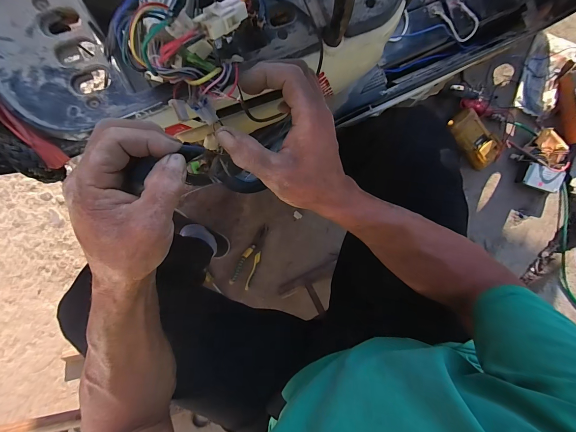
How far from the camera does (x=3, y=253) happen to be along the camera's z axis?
2.559ft

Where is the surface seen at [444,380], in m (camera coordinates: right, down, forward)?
(0.136, 0.143, 0.239)

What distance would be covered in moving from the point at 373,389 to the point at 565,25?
4.398 feet

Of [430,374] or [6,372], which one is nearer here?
[430,374]

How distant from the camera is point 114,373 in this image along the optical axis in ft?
0.88

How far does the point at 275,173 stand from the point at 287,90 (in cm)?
6.7

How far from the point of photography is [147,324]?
27.2 centimetres

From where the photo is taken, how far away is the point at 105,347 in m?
0.25

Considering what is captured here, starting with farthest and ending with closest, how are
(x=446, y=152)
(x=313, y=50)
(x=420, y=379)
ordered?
(x=446, y=152) → (x=313, y=50) → (x=420, y=379)

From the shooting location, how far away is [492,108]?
89.2 cm

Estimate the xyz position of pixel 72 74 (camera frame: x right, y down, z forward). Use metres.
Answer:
(-0.204, -0.134, 0.260)

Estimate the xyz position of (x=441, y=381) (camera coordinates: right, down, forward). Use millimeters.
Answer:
(133, 144, 240)

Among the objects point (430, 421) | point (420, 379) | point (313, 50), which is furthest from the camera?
point (313, 50)

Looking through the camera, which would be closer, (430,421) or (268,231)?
(430,421)

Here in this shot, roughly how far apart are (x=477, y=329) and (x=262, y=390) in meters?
0.50

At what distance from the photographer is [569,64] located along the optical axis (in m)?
0.88

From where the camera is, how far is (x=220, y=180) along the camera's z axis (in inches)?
21.48

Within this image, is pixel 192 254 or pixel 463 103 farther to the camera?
pixel 463 103

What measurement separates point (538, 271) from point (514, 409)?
1054 mm

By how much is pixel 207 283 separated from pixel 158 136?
2.248 feet

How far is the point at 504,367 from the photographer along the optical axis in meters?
0.24

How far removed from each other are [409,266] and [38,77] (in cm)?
42.7

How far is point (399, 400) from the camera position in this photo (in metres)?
0.24
